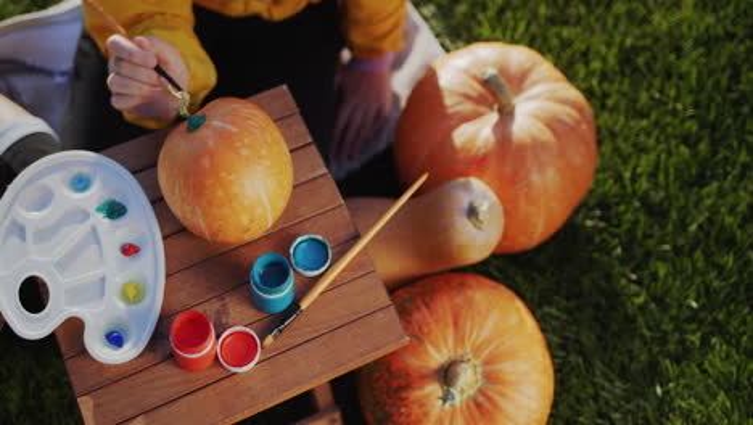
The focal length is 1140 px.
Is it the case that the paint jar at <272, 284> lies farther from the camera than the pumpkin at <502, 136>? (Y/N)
N
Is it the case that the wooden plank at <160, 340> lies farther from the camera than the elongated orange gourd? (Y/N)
N
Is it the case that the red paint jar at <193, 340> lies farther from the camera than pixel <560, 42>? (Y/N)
N
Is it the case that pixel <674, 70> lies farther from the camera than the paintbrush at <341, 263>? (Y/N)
Y
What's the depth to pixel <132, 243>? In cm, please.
104.9
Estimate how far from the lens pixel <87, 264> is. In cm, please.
103.7
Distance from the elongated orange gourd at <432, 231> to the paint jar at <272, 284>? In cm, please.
23.4
